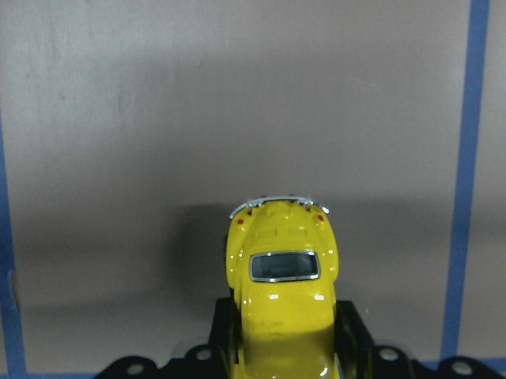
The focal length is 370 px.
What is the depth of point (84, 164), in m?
0.193
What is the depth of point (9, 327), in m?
0.209
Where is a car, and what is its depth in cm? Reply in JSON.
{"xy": [281, 254], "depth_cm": 14.2}
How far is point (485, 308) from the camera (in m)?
0.225
